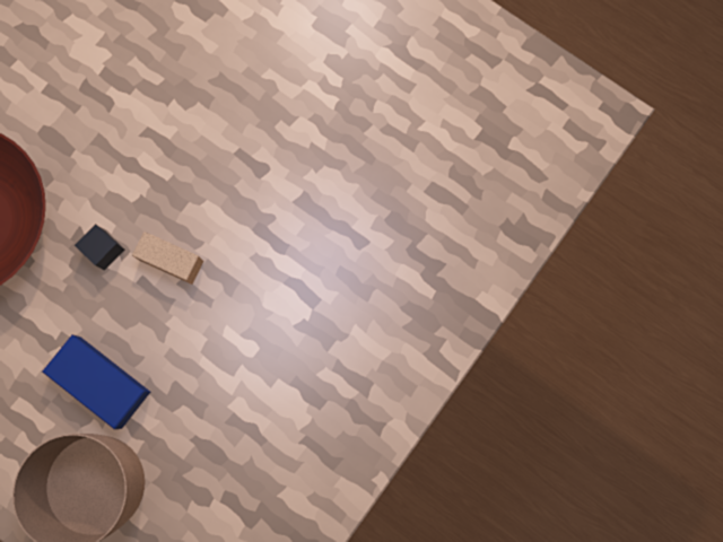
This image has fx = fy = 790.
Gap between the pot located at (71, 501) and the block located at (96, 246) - 164 mm
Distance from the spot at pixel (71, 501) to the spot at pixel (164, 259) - 252 mm
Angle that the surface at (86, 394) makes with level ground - 0 degrees
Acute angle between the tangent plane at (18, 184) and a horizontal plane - 35 degrees
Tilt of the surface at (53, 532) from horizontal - 87 degrees
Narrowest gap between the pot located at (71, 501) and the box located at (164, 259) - 167 mm
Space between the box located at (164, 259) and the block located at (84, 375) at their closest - 96 mm
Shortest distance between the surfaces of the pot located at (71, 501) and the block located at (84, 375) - 8 mm
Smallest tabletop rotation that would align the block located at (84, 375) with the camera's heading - 53 degrees
